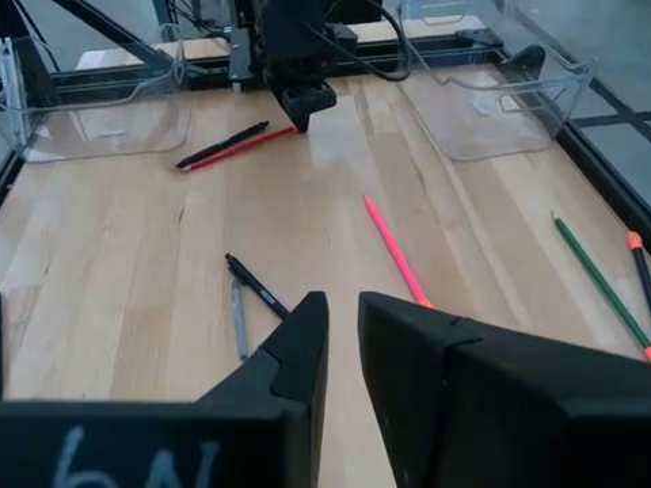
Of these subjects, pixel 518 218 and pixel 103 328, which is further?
pixel 518 218

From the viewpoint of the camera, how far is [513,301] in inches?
16.68

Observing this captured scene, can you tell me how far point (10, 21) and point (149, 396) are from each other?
0.574m

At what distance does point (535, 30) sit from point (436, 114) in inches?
10.35

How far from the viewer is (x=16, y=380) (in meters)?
0.368

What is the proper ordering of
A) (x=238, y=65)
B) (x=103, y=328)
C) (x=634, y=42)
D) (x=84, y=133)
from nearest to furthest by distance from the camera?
1. (x=103, y=328)
2. (x=84, y=133)
3. (x=238, y=65)
4. (x=634, y=42)

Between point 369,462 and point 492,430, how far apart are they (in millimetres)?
311

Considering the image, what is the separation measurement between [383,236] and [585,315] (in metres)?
0.199

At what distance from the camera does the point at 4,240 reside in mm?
482

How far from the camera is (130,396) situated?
360 millimetres

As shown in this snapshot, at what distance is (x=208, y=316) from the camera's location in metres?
0.413

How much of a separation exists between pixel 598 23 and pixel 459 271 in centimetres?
304.6

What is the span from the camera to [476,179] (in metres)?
0.540

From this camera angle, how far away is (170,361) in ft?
1.253

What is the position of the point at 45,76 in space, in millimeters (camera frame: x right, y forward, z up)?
(-428, 639, 256)

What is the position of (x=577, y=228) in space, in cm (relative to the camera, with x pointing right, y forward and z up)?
(26.6, 48.5, 1.7)

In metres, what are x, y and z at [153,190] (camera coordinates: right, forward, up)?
(-0.215, 0.537, 0.067)

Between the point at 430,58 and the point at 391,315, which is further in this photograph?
the point at 430,58

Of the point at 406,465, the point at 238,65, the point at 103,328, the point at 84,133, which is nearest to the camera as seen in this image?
the point at 406,465

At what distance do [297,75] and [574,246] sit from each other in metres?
0.353

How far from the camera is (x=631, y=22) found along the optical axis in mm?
2734

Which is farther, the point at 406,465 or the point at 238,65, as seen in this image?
the point at 238,65

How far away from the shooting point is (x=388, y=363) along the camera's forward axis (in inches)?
3.31
